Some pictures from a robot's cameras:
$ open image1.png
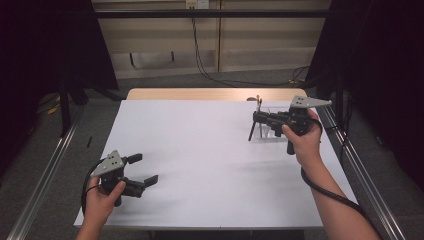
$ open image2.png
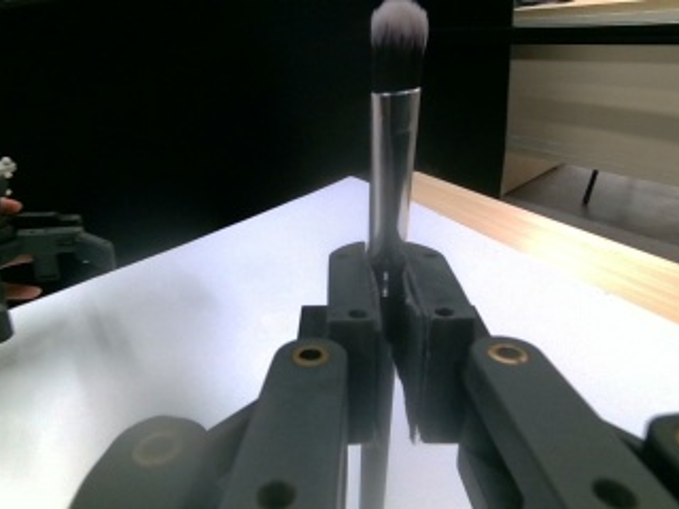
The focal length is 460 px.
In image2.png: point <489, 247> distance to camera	451 mm
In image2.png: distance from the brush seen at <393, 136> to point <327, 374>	44 mm
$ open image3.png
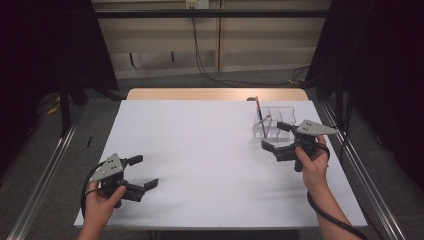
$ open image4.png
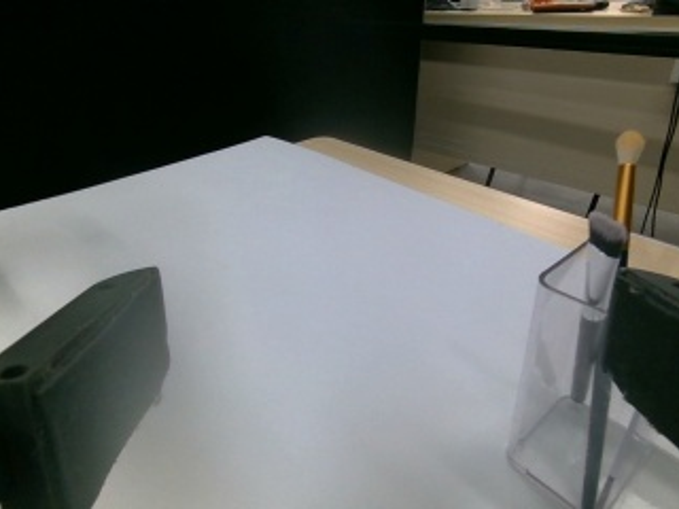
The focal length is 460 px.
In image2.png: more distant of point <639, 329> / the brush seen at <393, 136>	point <639, 329>
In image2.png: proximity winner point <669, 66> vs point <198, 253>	point <198, 253>
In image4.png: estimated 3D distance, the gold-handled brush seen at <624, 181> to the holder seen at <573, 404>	90 mm
